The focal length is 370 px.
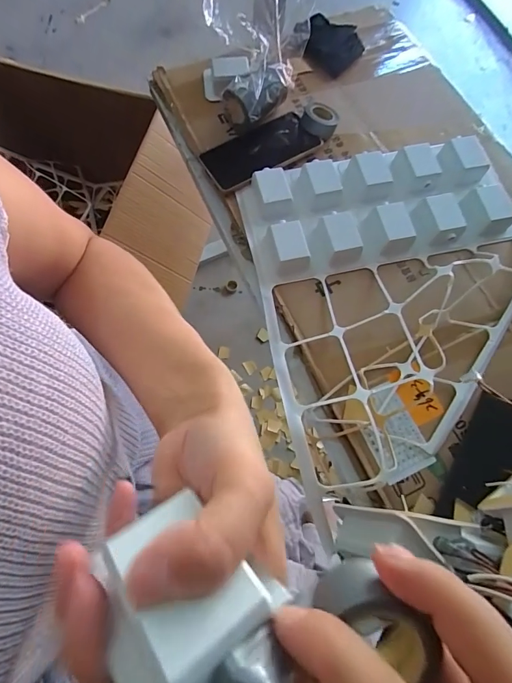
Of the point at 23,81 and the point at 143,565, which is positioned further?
the point at 23,81

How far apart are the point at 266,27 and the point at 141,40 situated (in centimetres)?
134.1

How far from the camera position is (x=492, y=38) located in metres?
1.43

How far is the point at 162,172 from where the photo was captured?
725mm

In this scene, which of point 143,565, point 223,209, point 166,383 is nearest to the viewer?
point 143,565

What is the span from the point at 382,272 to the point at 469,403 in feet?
0.60

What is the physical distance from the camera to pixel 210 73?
55.6 centimetres

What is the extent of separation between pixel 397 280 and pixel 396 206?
0.313 feet

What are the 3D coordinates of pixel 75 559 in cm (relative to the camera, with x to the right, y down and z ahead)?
(-7.1, 8.6, 14.9)

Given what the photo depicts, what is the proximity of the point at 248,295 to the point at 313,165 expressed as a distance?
0.66m

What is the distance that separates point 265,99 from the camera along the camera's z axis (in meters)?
0.51

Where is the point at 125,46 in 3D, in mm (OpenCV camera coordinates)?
(-550, -1247, 1504)

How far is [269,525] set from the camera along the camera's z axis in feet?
0.53

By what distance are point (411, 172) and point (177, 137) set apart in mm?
342

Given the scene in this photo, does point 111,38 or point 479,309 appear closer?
point 479,309

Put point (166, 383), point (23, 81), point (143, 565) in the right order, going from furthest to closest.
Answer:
point (23, 81) → point (166, 383) → point (143, 565)

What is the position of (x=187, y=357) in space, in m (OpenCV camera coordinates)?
(-0.043, 0.010, 0.236)

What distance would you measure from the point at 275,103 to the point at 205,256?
710 millimetres

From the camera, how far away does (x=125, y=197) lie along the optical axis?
705 millimetres

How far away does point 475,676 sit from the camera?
0.377 feet

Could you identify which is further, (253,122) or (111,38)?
(111,38)

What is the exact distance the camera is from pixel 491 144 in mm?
545

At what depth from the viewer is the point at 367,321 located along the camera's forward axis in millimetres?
434
